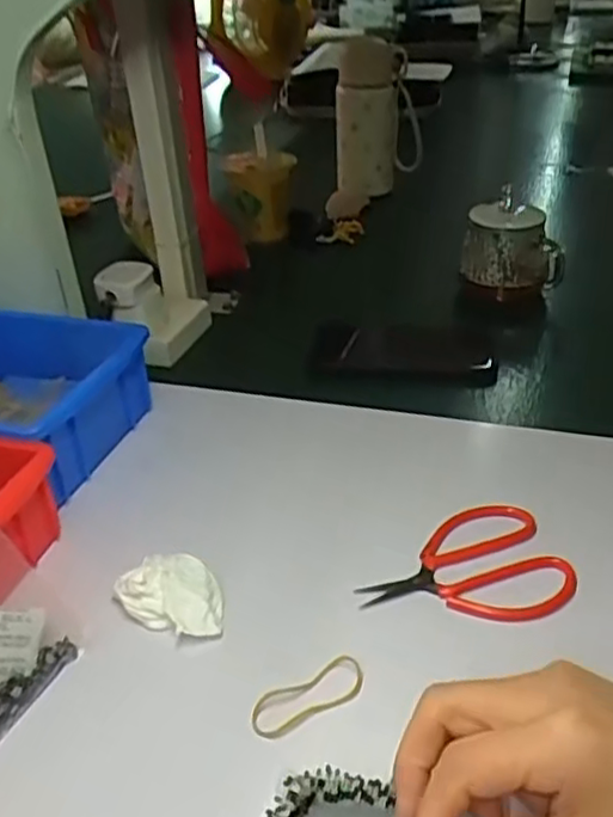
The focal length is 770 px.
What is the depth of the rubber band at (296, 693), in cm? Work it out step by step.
Edge pixels: (251, 725), (362, 670)
Actual size: about 5.8 cm
Size in the image = sqrt((362 - 251)^2 + (725 - 670)^2) = 124 px
Depth = focal length * actual size / size in the image = 770 * 5.8 / 124 = 36.0 cm
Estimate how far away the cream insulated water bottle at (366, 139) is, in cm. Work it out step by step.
Edge pixels: (370, 37), (356, 215)
Actual size: about 23.2 cm
Size in the image = sqrt((370 - 356)^2 + (215 - 37)^2) = 179 px
Depth = focal length * actual size / size in the image = 770 * 23.2 / 179 = 99.8 cm
